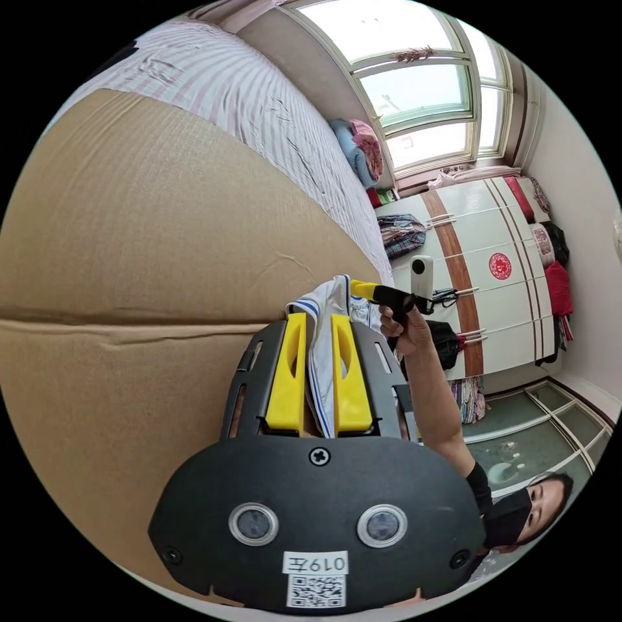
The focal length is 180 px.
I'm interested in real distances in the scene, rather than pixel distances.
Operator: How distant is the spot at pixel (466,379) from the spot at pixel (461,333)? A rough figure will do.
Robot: Just about 0.7 metres.
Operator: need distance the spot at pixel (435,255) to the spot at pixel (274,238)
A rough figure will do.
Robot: roughly 2.8 metres
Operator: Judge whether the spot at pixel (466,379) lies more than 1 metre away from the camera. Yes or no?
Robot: Yes
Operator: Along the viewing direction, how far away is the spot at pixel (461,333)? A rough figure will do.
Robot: Around 2.0 metres.
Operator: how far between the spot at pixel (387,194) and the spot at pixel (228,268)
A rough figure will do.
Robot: It comes to 3.5 metres.
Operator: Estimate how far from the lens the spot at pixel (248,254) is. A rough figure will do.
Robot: Maybe 0.2 metres.
